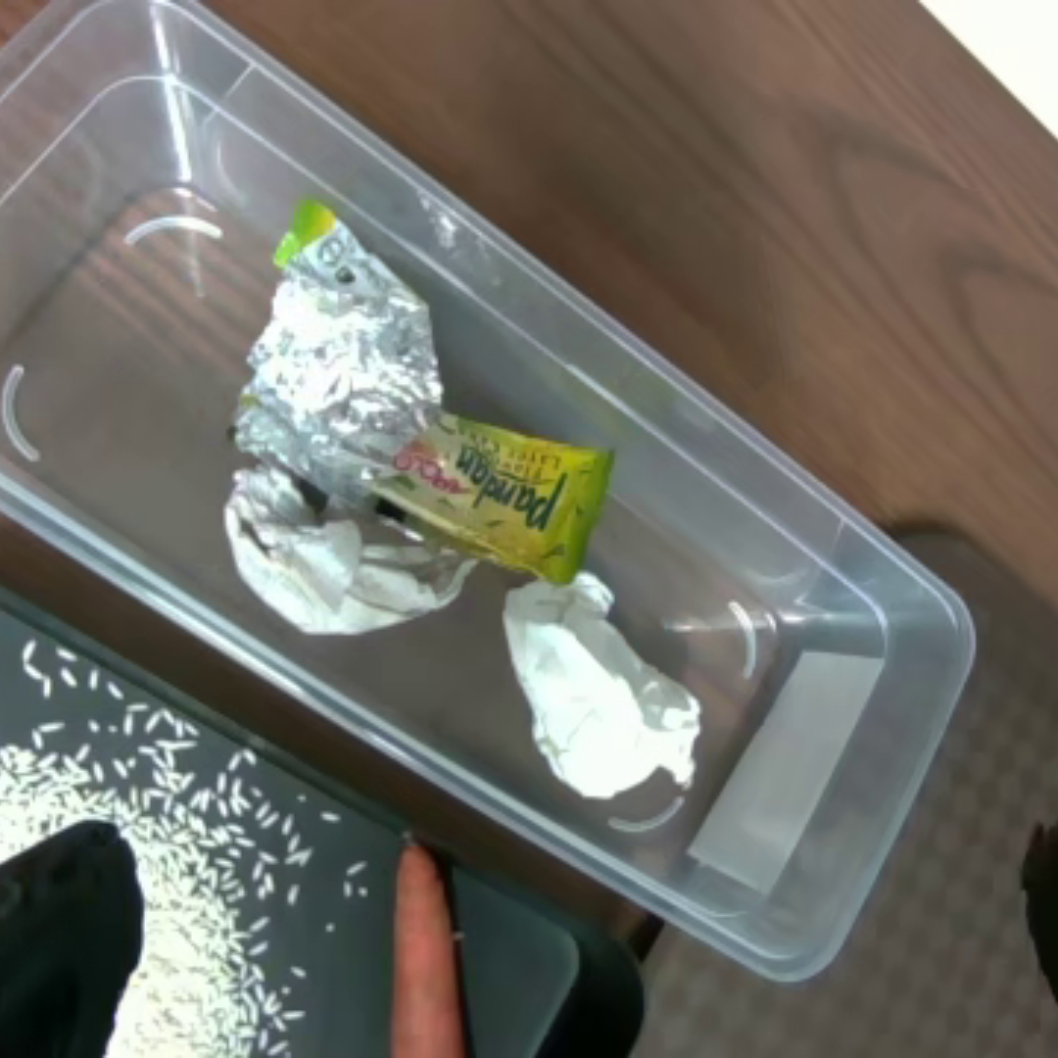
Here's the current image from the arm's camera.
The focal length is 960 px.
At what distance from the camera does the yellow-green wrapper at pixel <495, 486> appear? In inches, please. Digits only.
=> 12.7
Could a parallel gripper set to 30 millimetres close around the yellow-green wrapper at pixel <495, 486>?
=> No
